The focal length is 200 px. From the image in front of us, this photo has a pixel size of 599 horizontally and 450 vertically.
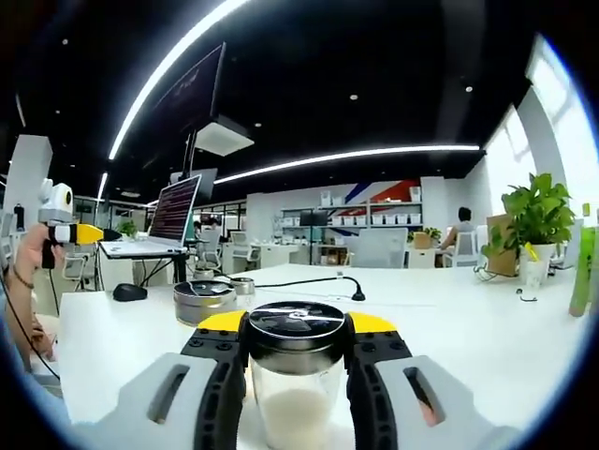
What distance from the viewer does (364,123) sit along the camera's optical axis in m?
2.830

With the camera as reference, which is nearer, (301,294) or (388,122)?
(301,294)

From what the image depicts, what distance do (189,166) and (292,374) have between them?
2.751ft

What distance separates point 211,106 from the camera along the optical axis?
0.456m

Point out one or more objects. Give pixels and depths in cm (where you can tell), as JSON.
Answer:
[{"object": "white table", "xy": [450, 329], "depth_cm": 23.3}, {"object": "seasoning bottle", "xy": [296, 375], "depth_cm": 7.5}, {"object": "laptop", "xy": [164, 225], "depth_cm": 61.8}, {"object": "round metal tin", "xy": [204, 303], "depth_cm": 12.4}, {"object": "black cable", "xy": [310, 279]}, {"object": "black mouse", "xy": [128, 292]}]

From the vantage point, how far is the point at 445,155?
3.387 metres

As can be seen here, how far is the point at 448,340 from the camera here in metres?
0.202

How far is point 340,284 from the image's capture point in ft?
2.258

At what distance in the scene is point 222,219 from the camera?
522.4 centimetres

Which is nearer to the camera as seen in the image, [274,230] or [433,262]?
[433,262]

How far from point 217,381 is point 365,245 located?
160.9 centimetres

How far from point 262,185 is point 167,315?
5379mm

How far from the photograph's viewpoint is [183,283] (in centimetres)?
14.6

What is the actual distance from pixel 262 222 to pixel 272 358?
17.613 ft

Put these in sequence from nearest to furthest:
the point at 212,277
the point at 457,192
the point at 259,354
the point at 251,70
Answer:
the point at 259,354
the point at 212,277
the point at 251,70
the point at 457,192

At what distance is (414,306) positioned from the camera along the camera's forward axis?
392 mm

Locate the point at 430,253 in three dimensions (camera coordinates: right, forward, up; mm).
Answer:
(1839, 2291, -401)

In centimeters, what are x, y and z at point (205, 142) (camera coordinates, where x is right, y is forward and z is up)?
(-161.4, 297.2, 142.6)
